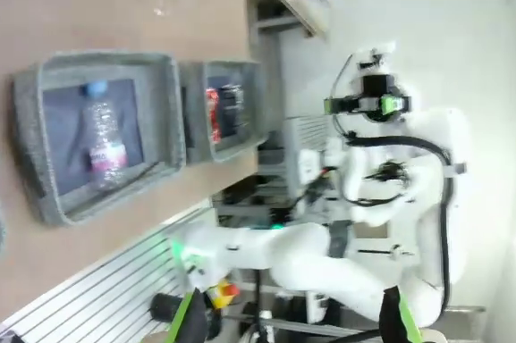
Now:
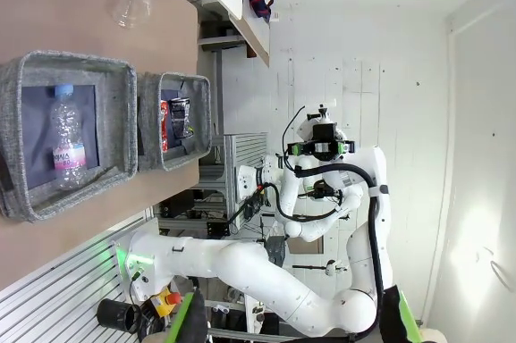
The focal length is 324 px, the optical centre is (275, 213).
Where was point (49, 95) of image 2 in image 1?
[81, 94]
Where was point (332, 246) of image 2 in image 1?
[399, 230]
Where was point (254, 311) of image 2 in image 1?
[316, 298]
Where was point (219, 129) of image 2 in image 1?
[281, 114]
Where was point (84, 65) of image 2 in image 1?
[117, 60]
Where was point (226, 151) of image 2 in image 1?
[286, 136]
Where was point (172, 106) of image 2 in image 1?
[222, 94]
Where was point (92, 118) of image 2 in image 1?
[132, 113]
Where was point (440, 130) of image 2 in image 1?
[505, 110]
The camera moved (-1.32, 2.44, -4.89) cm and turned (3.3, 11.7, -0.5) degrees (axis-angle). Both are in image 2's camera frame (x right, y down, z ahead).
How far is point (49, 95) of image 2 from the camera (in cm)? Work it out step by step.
Match in image 1: (81, 94)
Lens distortion: too large to triangulate
Depth ≈ 40.2 cm
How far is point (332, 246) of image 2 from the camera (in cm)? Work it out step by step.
Match in image 1: (399, 230)
Lens distortion: too large to triangulate
Depth ≈ 378.9 cm
